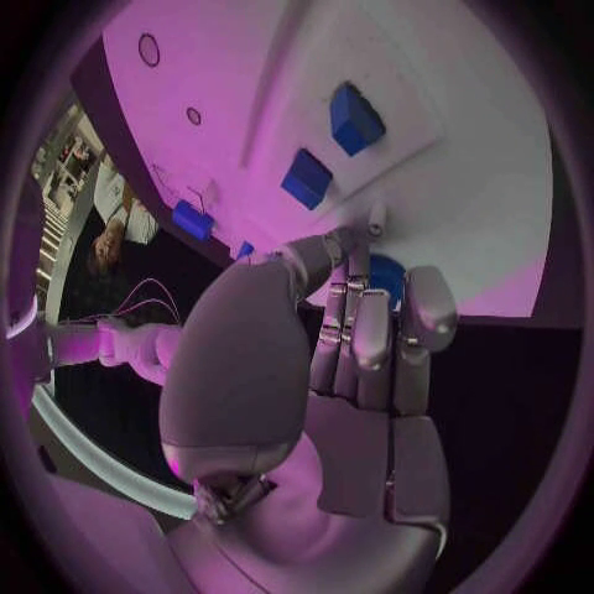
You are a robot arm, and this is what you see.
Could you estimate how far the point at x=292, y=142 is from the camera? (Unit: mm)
75 mm.
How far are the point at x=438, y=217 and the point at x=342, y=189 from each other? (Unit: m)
0.057 m.
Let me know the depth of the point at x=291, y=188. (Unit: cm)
7.8 cm.
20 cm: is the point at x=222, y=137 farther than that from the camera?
No.
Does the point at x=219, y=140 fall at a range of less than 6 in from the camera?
Yes.
